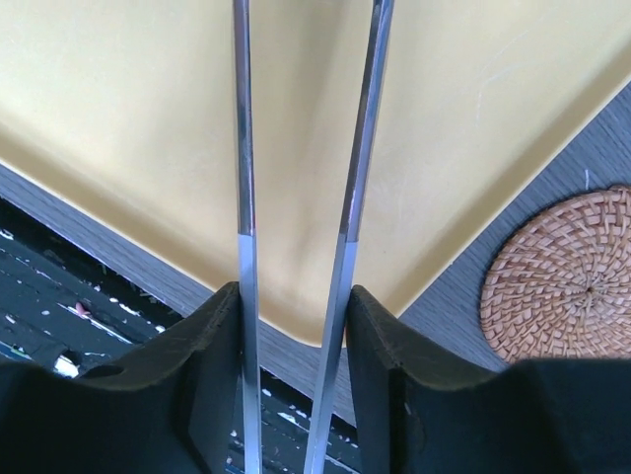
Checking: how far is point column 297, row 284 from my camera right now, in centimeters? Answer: 20.4cm or so.
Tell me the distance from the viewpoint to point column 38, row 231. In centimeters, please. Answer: Depth: 18.9cm.
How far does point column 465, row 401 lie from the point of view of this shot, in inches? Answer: It's 1.8in away.
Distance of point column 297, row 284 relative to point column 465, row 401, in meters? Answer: ~0.161m
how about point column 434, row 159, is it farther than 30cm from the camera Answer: Nope
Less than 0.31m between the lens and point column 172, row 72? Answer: Yep
